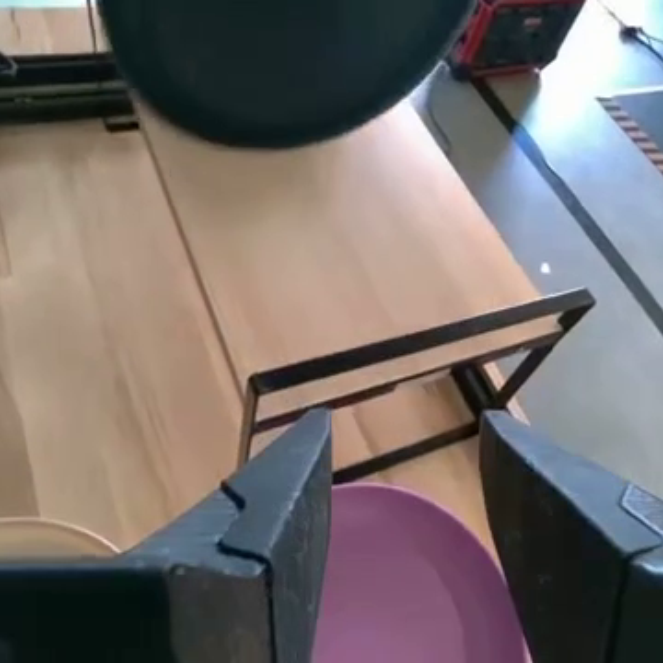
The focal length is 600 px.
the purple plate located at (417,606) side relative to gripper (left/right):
right
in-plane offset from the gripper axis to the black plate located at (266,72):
0.060 metres left, 0.074 metres up
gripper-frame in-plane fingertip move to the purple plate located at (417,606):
0.028 metres right, 0.251 metres down
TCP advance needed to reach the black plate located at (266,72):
0.247 metres
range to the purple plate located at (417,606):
0.393 metres
